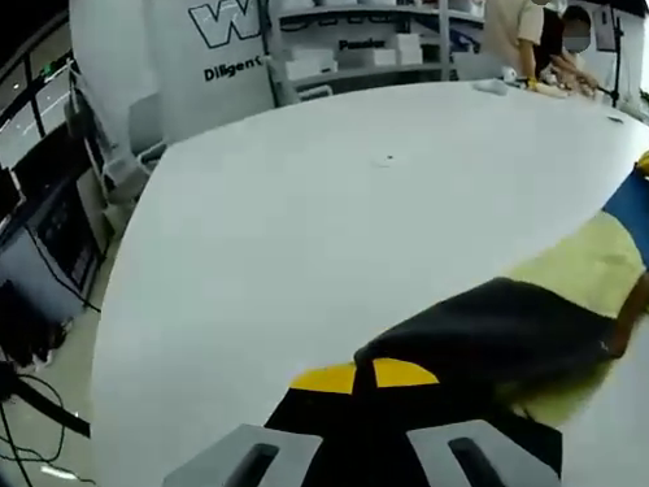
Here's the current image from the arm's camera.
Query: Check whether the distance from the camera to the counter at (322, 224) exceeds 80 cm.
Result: No.
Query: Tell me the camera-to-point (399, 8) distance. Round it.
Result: 152 cm.
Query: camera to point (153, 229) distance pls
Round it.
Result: 39 cm.
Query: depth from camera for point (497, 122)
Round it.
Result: 53 cm.
